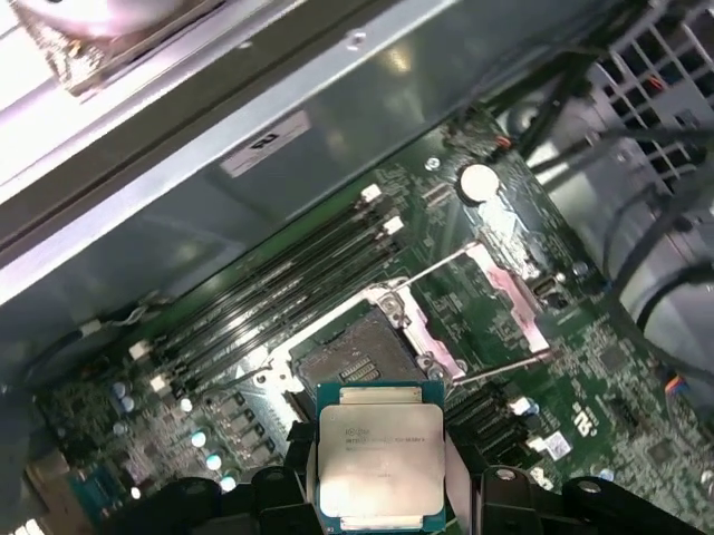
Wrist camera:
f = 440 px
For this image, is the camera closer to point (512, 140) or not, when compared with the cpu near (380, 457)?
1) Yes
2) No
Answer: 2)
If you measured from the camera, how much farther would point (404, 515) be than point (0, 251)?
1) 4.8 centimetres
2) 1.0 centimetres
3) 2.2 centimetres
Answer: 1)
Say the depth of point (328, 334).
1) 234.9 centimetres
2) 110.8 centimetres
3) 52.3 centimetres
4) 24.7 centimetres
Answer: 4)
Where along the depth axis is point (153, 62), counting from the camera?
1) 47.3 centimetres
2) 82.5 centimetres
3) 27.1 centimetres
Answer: 3)
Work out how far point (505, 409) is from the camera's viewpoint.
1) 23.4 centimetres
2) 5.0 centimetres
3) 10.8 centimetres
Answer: 1)
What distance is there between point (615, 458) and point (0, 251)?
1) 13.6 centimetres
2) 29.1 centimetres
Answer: 2)
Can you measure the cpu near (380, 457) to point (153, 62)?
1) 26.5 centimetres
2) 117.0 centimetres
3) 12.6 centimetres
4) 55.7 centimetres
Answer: 1)
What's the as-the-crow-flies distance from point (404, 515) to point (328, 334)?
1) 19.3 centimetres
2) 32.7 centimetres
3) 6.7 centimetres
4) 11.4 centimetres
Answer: 4)
